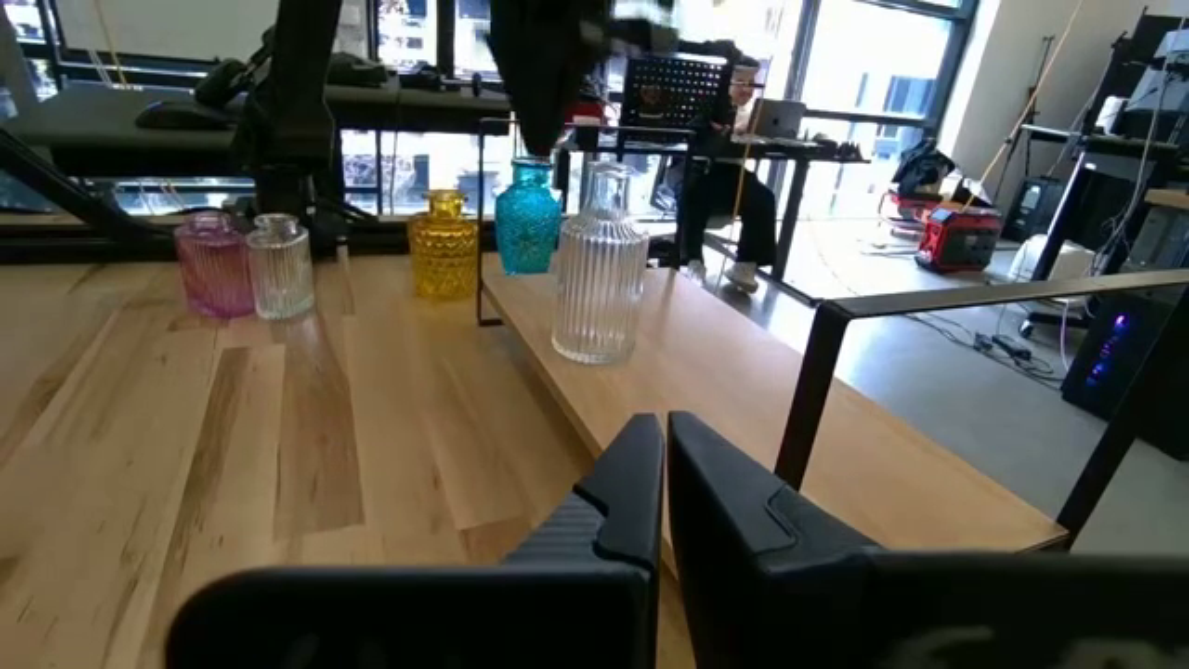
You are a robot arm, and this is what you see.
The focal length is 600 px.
**how long is the yellow vase seen at [443, 235]
Use cm. Roughly is fine. Reply in plain English.**
The object referred to as the yellow vase seen at [443, 235] is roughly 11 cm long.

**How far should the jaws open to grab the yellow vase seen at [443, 235]? Use cm. Roughly is fine. Reply in plain English.**
The width across the yellow vase seen at [443, 235] works out to 7 cm.

**Does the pink vase seen at [212, 248] surpass 2 cm in width? (Y/N)**
Y

**What's the depth to the yellow vase seen at [443, 235]? Use cm. Roughly is fine. Reply in plain English.**
The estimated depth of the yellow vase seen at [443, 235] from the camera is 59 cm.

**Actual length of the pink vase seen at [212, 248], please. Use cm. Roughly is fine. Reply in plain English.**
A ruler laid along the pink vase seen at [212, 248] would read about 9 cm.

**Tell me: the blue vase seen at [526, 205] or the pink vase seen at [212, 248], which is nearer the camera? Reply in plain English.**
Out of the blue vase seen at [526, 205] and the pink vase seen at [212, 248], closest to the camera is the pink vase.

**Compute the norm of the vector from the blue vase seen at [526, 205] to the yellow vase seen at [443, 235]. Use cm. Roughly is fine. Reply in plain English.**
The Euclidean distance from the blue vase seen at [526, 205] to the yellow vase seen at [443, 235] measures 10 cm.

